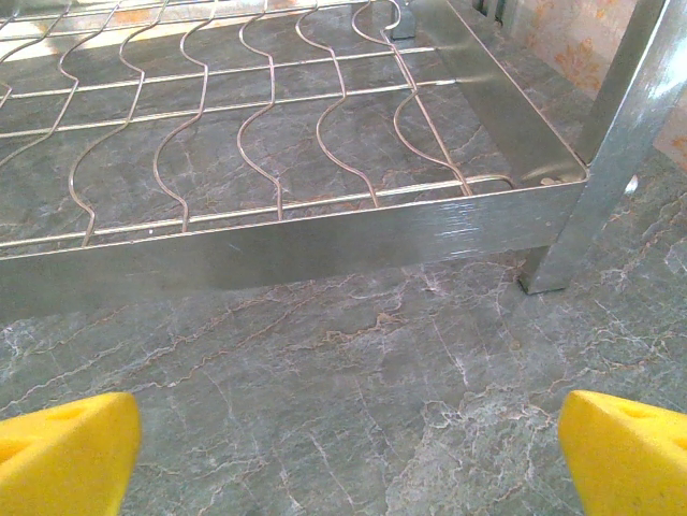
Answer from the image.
The forward distance from the fingertips along the gripper's axis to the dish rack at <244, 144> is 0.201 m.
The hand-frame displacement from the fingertips to the metal corner post at <642, 86> is 0.083 m to the right, 0.064 m up and 0.058 m forward.
The left/right displacement of the dish rack relative to the tool tip is 0.066 m to the left.
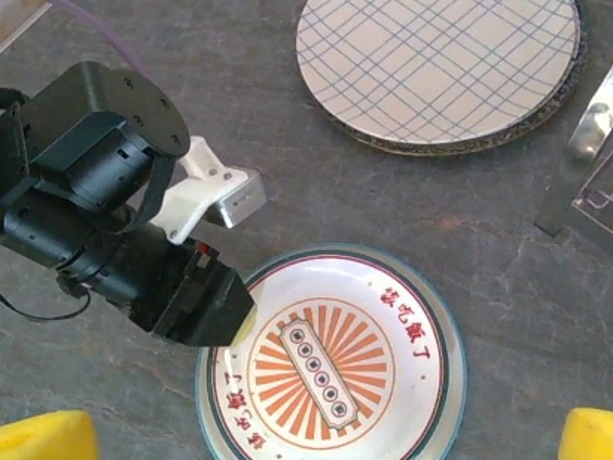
The forward distance from the fingertips along the gripper's axis to the plate at <331, 408> is 0.258 m.
The left/right displacement of the plate at <331, 408> relative to the tool tip is 0.003 m to the right.
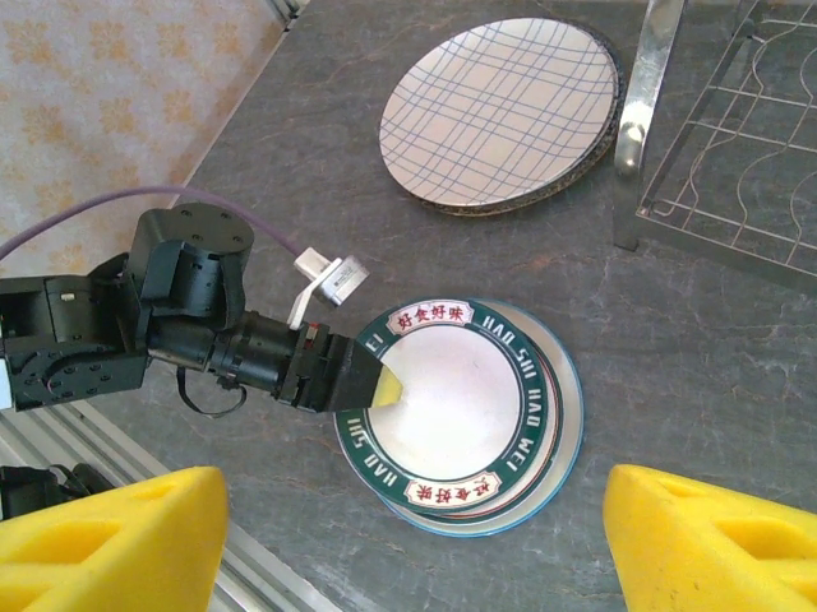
The forward distance from the fingertips along the gripper's axis to the dish rack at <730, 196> is 0.330 m.
The left/right displacement of the dish rack relative to the tool tip is 0.257 m to the right.
